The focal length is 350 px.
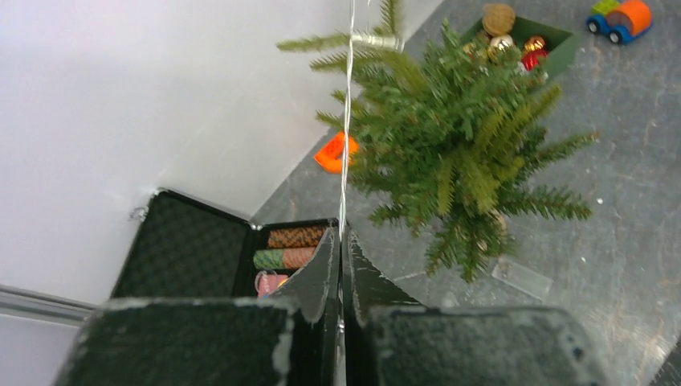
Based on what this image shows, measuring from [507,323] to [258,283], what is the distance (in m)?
0.696

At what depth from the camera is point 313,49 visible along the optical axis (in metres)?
0.315

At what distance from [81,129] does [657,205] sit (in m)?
0.854

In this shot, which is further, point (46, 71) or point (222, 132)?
point (222, 132)

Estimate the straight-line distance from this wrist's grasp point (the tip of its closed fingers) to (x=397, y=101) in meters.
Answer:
0.209

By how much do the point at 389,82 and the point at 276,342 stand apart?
1.044 feet

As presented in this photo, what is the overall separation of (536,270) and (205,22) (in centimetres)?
65.6

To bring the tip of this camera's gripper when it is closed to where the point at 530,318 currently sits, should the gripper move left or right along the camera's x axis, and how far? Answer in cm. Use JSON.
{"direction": "right", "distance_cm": 1.9}

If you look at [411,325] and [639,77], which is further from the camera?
[639,77]

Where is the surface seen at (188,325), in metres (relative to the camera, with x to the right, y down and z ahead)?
(-0.015, 0.012, 0.032)

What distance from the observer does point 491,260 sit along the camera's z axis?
54.7 centimetres

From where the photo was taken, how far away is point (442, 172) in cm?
31.2

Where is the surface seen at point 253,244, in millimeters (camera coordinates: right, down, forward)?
(-192, 104, 719)

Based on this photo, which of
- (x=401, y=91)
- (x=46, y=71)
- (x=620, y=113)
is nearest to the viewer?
(x=401, y=91)

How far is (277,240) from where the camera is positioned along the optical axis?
701 millimetres

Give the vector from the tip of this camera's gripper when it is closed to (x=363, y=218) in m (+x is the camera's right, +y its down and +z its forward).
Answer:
(0.036, 0.028, 0.536)

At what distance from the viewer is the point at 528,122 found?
0.274 m

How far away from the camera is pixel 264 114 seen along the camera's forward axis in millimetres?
724

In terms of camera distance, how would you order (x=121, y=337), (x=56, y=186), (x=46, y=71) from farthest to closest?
1. (x=56, y=186)
2. (x=46, y=71)
3. (x=121, y=337)

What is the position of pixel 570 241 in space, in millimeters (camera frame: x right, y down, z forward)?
(334, 70, 514)

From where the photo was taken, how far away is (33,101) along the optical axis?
0.473m

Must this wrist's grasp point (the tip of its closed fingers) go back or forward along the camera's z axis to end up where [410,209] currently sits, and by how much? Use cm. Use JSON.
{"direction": "forward", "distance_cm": 17.7}

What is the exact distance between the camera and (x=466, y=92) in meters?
0.292

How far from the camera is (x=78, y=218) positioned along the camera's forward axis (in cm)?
57.1

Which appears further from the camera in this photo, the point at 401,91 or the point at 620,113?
the point at 620,113

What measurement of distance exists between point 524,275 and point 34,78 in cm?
73.4

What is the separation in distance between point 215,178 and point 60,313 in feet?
1.137
